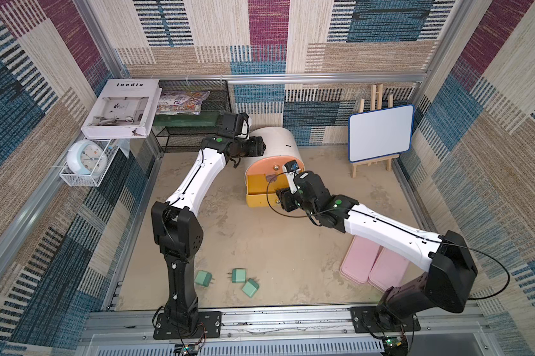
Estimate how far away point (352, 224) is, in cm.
54.7
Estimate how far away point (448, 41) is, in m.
0.845
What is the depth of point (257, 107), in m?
1.097
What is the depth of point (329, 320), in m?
0.768
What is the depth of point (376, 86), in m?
0.971
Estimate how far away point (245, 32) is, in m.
0.835
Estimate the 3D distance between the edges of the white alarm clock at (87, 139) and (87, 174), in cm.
9.7
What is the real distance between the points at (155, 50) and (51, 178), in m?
0.543
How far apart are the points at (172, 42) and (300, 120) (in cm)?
61.6
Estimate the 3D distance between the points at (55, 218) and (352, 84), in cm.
111.0
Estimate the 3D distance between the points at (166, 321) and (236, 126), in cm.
58.9
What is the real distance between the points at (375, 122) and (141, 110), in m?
0.884
